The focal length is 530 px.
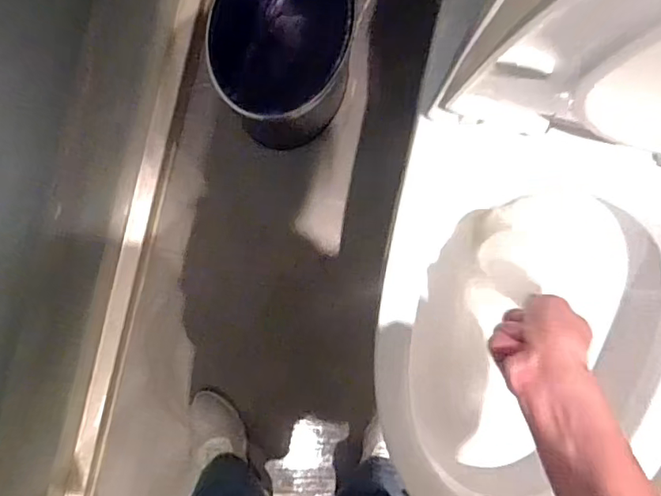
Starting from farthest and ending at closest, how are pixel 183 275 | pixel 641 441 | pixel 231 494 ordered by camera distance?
pixel 183 275
pixel 231 494
pixel 641 441

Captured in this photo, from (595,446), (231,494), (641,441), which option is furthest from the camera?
(231,494)

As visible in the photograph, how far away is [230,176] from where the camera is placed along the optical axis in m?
0.97

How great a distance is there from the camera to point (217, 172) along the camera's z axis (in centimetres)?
96.6

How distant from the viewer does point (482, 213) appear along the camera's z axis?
740 millimetres

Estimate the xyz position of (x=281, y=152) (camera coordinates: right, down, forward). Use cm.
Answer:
(-9.2, -17.9, 96.8)

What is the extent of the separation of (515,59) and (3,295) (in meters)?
0.61

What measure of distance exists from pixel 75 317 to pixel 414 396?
597mm

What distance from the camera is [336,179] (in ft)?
3.19

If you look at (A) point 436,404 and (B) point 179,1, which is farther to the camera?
(B) point 179,1

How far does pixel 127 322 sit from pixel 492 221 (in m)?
0.66

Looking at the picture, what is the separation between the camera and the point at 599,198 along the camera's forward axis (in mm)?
698

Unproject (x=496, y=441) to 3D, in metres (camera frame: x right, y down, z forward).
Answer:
(0.213, 0.249, 0.707)

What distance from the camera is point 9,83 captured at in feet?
1.79

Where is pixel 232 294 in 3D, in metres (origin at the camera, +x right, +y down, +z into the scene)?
(-0.190, 0.088, 1.006)

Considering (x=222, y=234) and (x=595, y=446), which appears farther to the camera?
(x=222, y=234)

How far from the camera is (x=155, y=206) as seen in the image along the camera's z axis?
0.94 metres

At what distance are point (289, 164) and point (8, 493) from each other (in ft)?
2.67

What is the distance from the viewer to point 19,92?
1.849 feet

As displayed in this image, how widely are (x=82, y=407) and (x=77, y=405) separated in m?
0.01

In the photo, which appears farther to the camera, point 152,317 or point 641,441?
point 152,317

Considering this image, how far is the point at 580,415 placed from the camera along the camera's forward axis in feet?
1.30

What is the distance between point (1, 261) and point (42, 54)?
245mm
